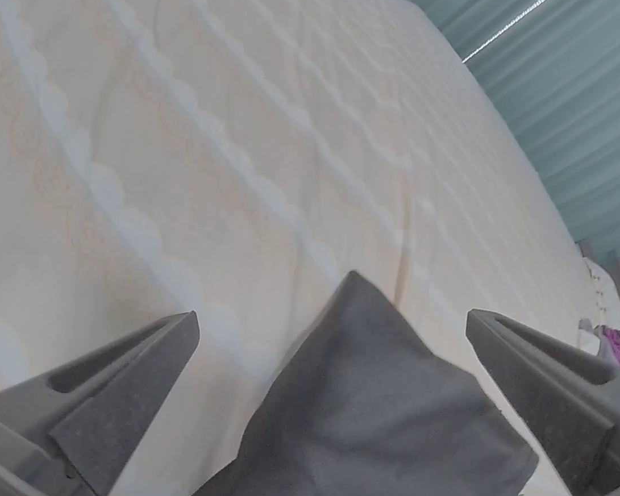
The surface at (111,276) — depth? Report lengths in centimeters. Roughly is fine. Just the number.
12
Which is further into the scene, the surface at (406,193) or the surface at (314,250)?
surface at (406,193)
Need the farther of the surface at (371,305) and the surface at (124,166) from the camera.
surface at (371,305)
